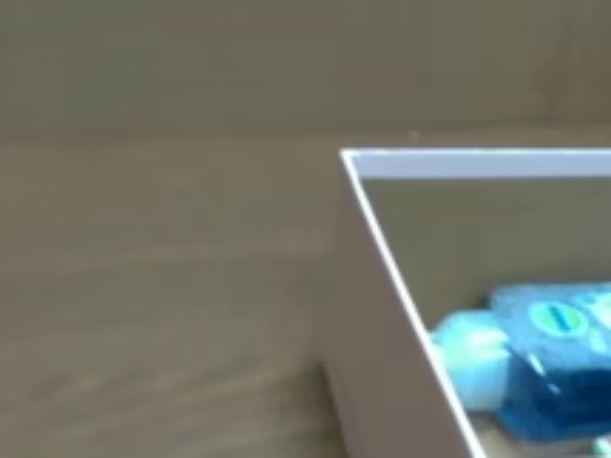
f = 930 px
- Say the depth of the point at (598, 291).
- Roughly 41 cm
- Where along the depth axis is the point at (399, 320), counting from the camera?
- Roughly 30 cm
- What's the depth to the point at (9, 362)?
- Roughly 41 cm
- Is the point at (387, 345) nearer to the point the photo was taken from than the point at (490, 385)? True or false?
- True
